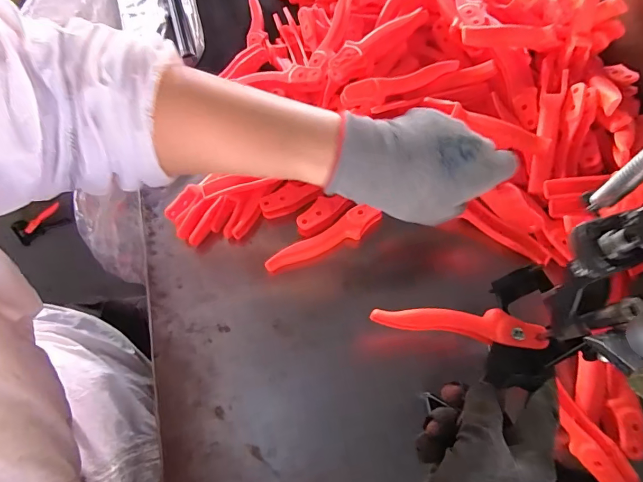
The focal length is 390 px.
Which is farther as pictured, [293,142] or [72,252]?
[72,252]

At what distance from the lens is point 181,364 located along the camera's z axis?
0.35 metres

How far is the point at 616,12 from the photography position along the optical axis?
38.0 cm

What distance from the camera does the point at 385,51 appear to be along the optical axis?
1.401 feet

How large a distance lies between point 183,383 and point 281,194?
20.0 cm

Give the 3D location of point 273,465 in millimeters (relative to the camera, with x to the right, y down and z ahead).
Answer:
(-40, 184, 316)

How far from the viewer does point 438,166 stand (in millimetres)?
260

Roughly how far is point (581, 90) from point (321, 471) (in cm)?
41.9

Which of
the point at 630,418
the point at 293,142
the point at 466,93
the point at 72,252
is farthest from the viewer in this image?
the point at 72,252

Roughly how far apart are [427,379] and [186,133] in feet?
0.89

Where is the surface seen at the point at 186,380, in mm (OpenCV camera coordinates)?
(-120, 124, 344)

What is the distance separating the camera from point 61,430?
0.741ft

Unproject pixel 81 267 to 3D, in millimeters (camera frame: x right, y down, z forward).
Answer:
(-832, 93, 1340)

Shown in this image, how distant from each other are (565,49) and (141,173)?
16.71 inches

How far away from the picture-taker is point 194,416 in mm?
332

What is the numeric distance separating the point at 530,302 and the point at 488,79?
9.35 inches

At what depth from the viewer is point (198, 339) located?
0.36 metres

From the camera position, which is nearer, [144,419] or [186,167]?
[186,167]

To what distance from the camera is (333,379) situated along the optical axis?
34.2 centimetres

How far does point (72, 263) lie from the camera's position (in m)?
1.31

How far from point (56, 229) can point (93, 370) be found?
1142 mm

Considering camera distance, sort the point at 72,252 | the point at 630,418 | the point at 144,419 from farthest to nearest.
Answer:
the point at 72,252
the point at 144,419
the point at 630,418

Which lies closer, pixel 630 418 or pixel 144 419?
pixel 630 418
